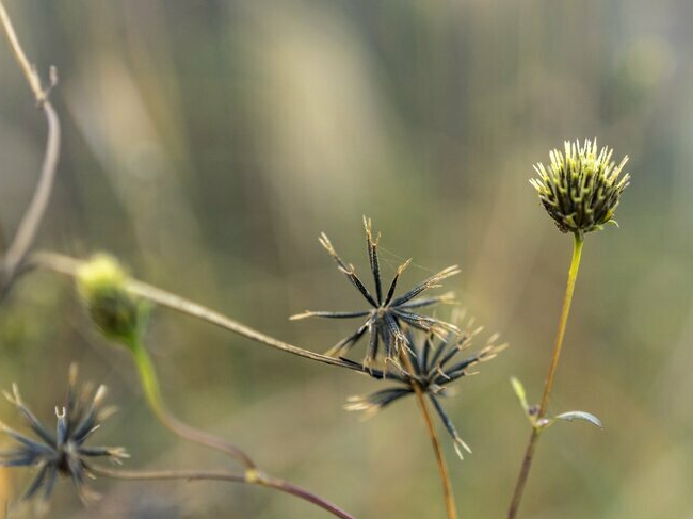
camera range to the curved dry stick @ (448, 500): 170 mm
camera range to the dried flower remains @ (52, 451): 163 mm
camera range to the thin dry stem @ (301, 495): 161 mm
